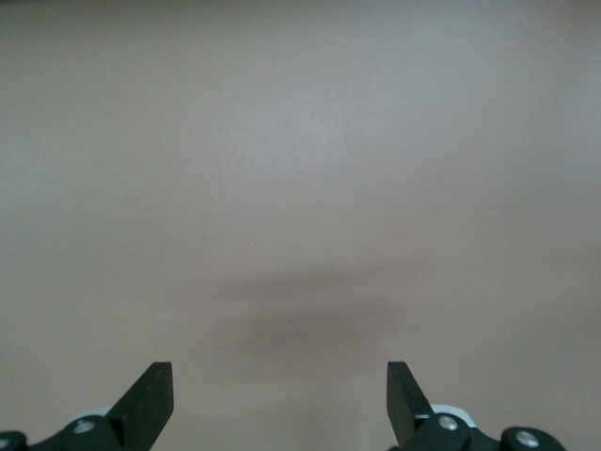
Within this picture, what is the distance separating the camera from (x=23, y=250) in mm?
626

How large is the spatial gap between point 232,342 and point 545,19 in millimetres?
725

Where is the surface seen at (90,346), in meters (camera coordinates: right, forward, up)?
(-0.371, 0.641, -0.215)

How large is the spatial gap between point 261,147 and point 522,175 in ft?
1.404

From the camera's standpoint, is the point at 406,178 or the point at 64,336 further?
the point at 64,336

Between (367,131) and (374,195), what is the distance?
104 mm

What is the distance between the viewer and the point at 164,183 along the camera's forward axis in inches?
23.96

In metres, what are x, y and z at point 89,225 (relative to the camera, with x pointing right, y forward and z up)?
(-0.358, 0.619, 0.000)

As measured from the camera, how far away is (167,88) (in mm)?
591

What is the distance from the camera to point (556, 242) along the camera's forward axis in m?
0.598

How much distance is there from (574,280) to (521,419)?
26.0 cm

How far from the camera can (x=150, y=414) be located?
0.424ft

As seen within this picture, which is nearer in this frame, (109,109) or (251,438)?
(109,109)

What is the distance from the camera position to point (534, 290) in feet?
1.990

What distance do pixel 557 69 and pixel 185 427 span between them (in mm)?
868

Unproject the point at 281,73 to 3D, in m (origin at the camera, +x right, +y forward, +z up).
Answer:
(-0.030, 0.583, 0.242)

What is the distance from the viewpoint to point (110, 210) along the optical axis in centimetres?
61.5

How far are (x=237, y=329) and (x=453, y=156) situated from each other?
0.464 metres

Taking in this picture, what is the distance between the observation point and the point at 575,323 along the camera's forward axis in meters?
0.610

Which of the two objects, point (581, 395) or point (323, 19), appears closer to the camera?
point (323, 19)

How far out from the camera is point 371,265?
0.612m
